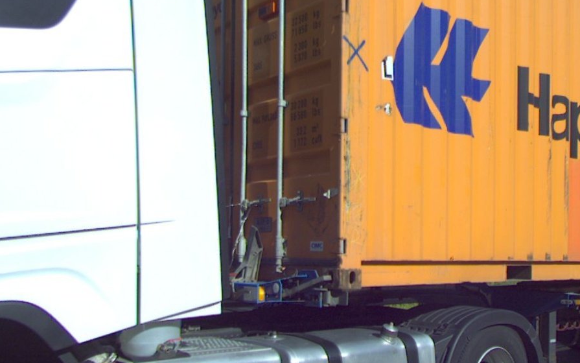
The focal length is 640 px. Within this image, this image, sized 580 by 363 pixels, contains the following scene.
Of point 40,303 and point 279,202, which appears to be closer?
point 40,303

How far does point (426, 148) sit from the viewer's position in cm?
433

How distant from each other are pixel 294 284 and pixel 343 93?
3.96 ft

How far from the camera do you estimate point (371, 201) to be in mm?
3980

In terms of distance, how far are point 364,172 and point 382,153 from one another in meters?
0.23

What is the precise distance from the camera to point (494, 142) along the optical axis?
484 centimetres

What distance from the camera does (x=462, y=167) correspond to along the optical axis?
15.2 ft

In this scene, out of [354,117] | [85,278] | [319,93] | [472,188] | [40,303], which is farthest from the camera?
[472,188]

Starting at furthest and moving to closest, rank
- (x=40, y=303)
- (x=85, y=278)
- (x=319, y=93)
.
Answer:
(x=319, y=93), (x=85, y=278), (x=40, y=303)

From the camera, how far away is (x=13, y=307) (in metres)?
2.58

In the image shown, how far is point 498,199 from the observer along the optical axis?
4.80 meters

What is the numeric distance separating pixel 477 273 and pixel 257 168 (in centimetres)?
178

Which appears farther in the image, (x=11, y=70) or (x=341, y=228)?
(x=341, y=228)

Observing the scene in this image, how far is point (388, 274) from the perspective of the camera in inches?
160

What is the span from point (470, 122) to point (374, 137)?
0.99 meters

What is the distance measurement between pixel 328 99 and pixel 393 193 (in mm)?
709

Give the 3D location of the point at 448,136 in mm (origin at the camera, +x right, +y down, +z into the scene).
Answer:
(1105, -296, 4488)

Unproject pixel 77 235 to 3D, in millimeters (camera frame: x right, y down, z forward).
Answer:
(-927, 230, 2839)

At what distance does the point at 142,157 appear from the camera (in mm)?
3045

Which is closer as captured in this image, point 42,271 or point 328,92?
point 42,271

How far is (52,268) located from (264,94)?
2370 mm

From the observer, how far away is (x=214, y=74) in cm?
327

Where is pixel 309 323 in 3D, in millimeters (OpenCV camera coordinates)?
(141, 966, 4494)
